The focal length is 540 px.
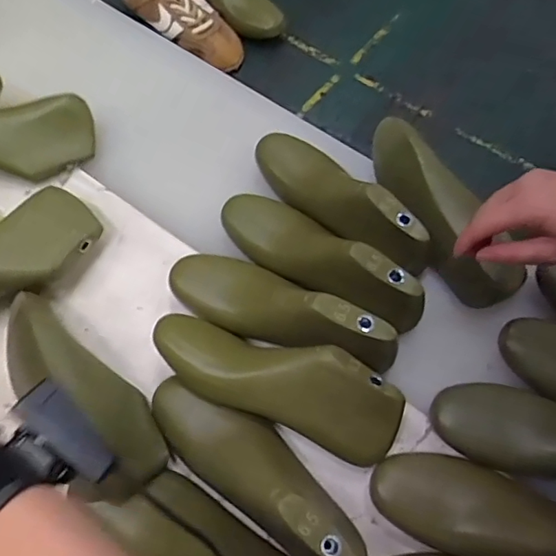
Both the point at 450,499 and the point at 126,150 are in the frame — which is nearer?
the point at 450,499

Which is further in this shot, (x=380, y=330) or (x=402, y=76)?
(x=402, y=76)

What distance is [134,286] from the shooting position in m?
0.589

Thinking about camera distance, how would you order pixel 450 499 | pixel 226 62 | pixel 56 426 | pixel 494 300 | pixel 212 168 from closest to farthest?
pixel 56 426
pixel 450 499
pixel 494 300
pixel 212 168
pixel 226 62

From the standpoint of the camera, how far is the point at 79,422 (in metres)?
0.334

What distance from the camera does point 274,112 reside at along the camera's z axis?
0.708 m

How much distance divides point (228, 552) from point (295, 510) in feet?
0.201

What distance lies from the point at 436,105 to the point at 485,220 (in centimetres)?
45.7

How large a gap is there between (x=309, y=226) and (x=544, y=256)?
0.809ft

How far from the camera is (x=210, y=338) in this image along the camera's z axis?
516 millimetres

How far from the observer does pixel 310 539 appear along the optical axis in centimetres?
41.2

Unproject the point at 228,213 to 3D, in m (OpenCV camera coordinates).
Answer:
(-0.055, -0.071, 0.594)

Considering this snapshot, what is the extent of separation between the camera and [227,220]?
59.4 centimetres

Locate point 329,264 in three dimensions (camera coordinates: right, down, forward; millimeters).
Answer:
(49, -13, 519)

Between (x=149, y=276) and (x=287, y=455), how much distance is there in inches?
9.59

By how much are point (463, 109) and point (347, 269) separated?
0.441 m

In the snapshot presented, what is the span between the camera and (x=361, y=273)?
507 millimetres

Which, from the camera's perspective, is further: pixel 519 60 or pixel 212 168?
pixel 519 60

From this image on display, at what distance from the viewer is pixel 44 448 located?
12.79 inches

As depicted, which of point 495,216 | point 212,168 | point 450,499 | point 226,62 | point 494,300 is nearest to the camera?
point 495,216

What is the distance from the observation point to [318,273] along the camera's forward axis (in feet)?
1.747

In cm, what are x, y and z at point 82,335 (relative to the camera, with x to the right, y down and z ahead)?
(-20.6, 6.0, 56.8)

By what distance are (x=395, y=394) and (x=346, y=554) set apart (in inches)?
5.15
